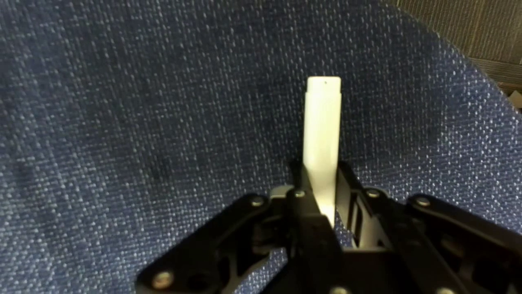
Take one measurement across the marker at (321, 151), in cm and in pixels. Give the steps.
Real size ≈ 1.8 cm
Endpoints: (303, 151), (338, 152)
Size in the image = √((338 − 303)² + (152 − 151)²) = 35 px
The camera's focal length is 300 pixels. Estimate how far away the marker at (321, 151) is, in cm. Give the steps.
Distance = focal length × real size / size in the image = 300 × 1.8 / 35 = 15.4 cm
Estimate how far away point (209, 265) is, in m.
0.088
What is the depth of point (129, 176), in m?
0.159
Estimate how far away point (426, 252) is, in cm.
8.6
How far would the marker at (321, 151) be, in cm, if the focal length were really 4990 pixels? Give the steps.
Distance = focal length × real size / size in the image = 4990 × 1.8 / 35 = 256.6 cm
